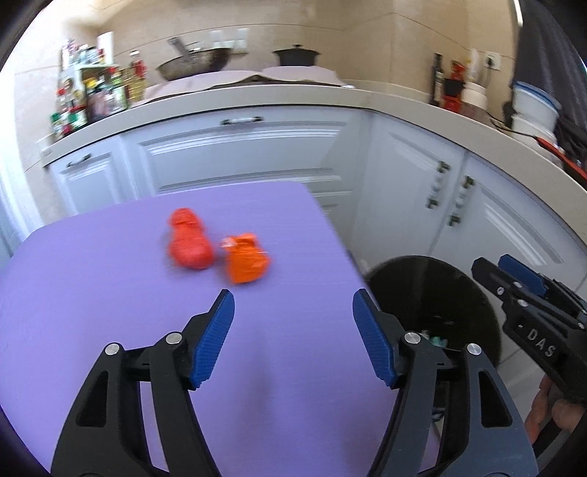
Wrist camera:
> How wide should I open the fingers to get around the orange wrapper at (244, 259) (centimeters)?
4.3
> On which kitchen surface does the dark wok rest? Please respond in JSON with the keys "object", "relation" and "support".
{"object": "wok", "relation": "on", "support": "countertop"}
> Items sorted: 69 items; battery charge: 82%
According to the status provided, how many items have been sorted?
69 items
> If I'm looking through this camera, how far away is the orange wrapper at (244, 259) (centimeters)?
20.9
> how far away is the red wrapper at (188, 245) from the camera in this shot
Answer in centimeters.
21.7
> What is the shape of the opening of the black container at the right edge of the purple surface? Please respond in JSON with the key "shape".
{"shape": "round"}
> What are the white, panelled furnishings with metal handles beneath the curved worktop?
Kitchen cabinets
